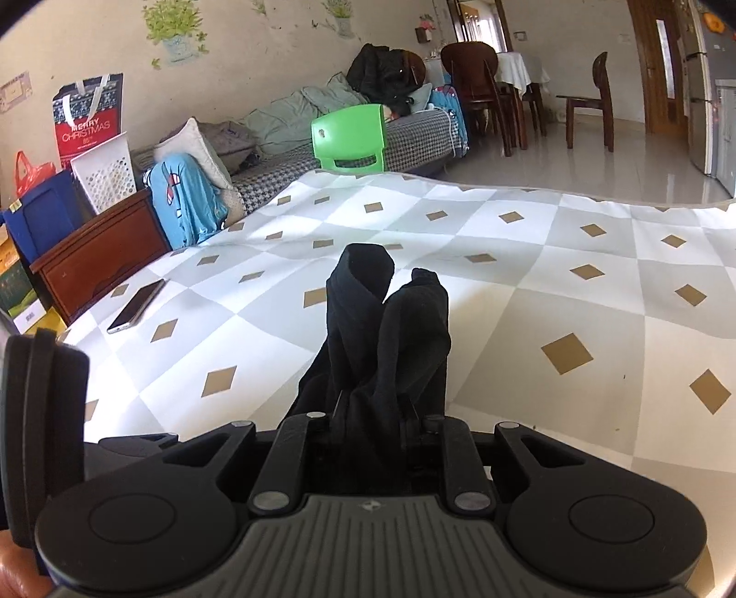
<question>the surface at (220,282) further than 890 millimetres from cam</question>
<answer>no</answer>
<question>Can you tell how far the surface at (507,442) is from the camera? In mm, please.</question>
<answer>roughly 79 millimetres</answer>
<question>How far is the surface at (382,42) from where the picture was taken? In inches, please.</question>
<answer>roughly 76.9 inches</answer>
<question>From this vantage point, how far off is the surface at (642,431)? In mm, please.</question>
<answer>roughly 201 millimetres</answer>
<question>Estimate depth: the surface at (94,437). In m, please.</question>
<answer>roughly 0.327 metres</answer>
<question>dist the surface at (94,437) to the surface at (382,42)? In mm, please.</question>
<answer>roughly 2804 millimetres</answer>
